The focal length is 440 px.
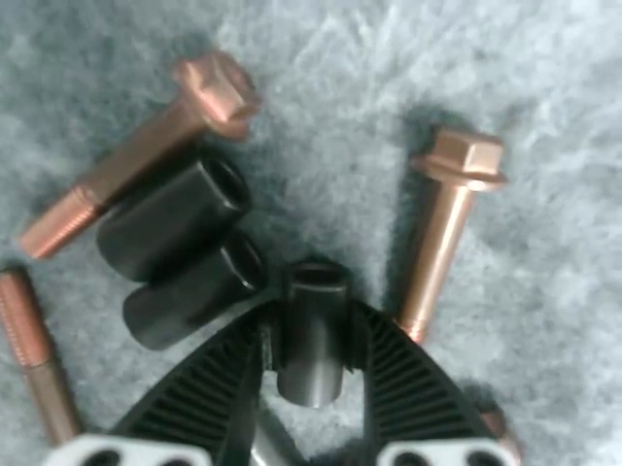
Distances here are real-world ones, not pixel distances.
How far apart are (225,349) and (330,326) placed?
0.085ft

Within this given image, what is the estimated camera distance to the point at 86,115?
0.375ft

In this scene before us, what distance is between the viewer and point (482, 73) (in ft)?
0.328

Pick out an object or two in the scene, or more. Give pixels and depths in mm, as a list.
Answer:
- threaded copper shank (34, 364): 133 mm
- copper hex-head bolt (447, 227): 106 mm

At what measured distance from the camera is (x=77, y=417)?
0.144 m

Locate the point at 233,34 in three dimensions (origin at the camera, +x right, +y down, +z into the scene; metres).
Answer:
(-0.021, -0.047, 0.104)

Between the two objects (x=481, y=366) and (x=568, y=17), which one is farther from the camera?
(x=481, y=366)

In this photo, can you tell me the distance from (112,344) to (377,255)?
3.47 inches

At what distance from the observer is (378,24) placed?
99 mm

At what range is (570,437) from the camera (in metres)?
0.133

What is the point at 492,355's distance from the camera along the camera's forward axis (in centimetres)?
12.3

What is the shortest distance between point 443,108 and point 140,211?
0.250 ft

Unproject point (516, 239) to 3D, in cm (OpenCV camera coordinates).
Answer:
(5.0, 0.2, 11.3)

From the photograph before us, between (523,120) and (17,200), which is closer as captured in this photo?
(523,120)

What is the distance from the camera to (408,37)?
0.099m

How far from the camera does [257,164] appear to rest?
0.371 feet

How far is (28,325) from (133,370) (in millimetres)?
33
